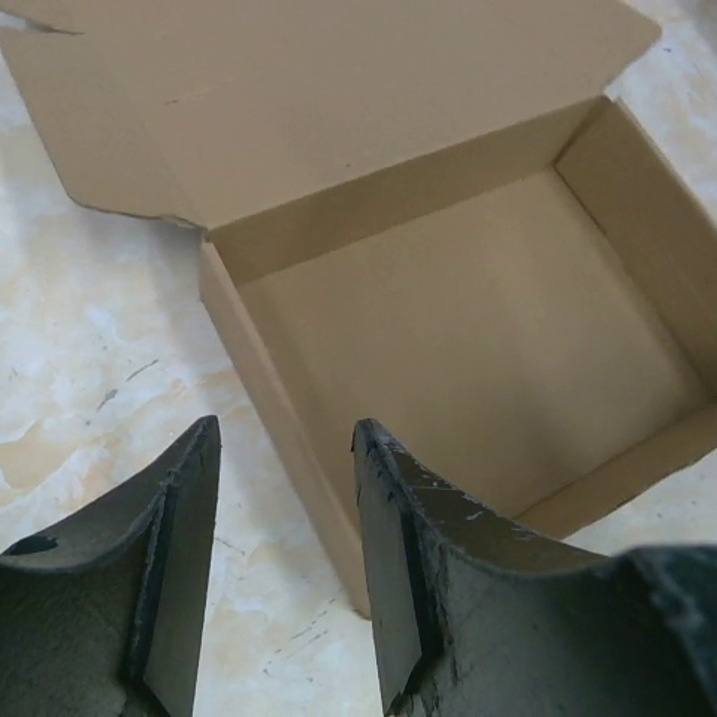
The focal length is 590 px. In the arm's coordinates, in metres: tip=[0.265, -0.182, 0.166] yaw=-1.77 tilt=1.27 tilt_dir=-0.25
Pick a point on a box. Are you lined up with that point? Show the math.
Box: at (456, 253)
Spot straight below the gripper: (249, 513)
Gap right in the picture ≈ 0.121 m
Gap up in the picture ≈ 0.156 m
Picture right, in the arm's axes = (cos(yaw), sin(yaw)) = (cos(-1.77), sin(-1.77)) = (-0.198, -0.980)
Picture up, in the arm's axes = (-sin(yaw), cos(yaw)) = (0.980, -0.198)
Move = gap right · picture right + gap up · picture up = 0.121 · (-0.198, -0.980) + 0.156 · (0.980, -0.198) = (0.129, -0.149) m
Target = tip + move = (0.265, -0.182) + (0.129, -0.149) = (0.394, -0.331) m
Distance to move = √(0.129² + (-0.149)²) = 0.197 m
Lined up (within 0.02 m)? 0.197 ≥ 0.02, so no
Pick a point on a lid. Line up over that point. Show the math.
Lid: at (208, 112)
Spot straight below the gripper: (249, 513)
Gap right in the picture ≈ -0.032 m
Gap up in the picture ≈ 0.189 m
Picture right, in the arm's axes = (cos(yaw), sin(yaw)) = (cos(-1.77), sin(-1.77)) = (-0.198, -0.980)
Picture up, in the arm's axes = (-sin(yaw), cos(yaw)) = (0.980, -0.198)
Move = gap right · picture right + gap up · picture up = -0.032 · (-0.198, -0.980) + 0.189 · (0.980, -0.198) = (0.192, -0.006) m
Target = tip + move = (0.265, -0.182) + (0.192, -0.006) = (0.457, -0.188) m
Distance to move = √(0.192² + (-0.006)²) = 0.192 m
Lined up to begin with (within 0.02 m)? 0.192 ≥ 0.02, so no
